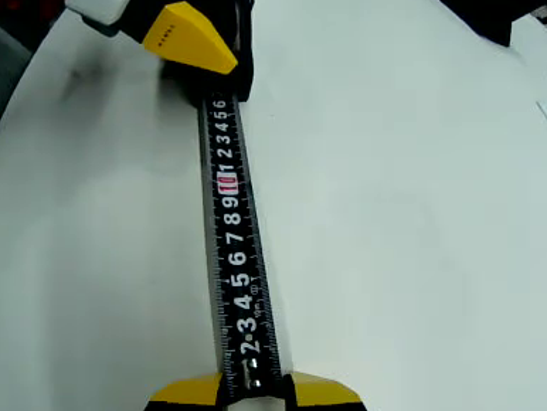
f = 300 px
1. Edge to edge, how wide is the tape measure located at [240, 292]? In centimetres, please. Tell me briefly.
Probably around 2.3 cm.
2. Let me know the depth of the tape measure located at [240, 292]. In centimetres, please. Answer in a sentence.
The tape measure located at [240, 292] sits about 12.5 cm away.
